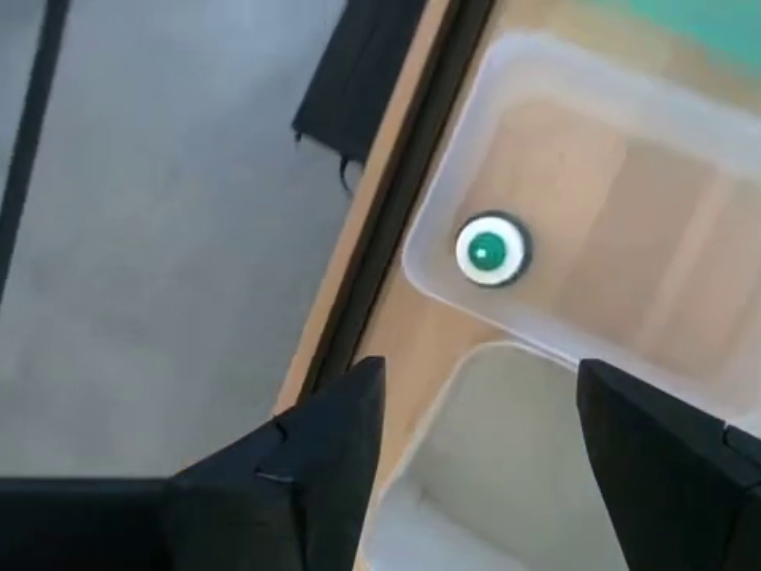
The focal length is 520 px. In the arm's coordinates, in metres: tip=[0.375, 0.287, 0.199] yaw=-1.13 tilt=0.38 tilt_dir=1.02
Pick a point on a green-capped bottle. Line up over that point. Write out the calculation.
Green-capped bottle: at (490, 251)
Spot straight below the gripper: (522, 312)
Offset right in the image ≈ -0.008 m
Offset up in the image ≈ 0.032 m
Image right, in the arm's axes = (cos(yaw), sin(yaw)) = (cos(-1.13), sin(-1.13)) = (0.427, -0.904)
Image up, in the arm's axes = (-sin(yaw), cos(yaw)) = (0.904, 0.427)
Move = offset right * image right + offset up * image up = -0.008 * (0.427, -0.904) + 0.032 * (0.904, 0.427) = (0.026, 0.021) m
Goal = tip + move = (0.375, 0.287) + (0.026, 0.021) = (0.401, 0.308) m
Distance to move = sqrt(0.026^2 + 0.021^2) = 0.033 m
Already lined up (within 0.02 m)? 0.033 >= 0.02, so no
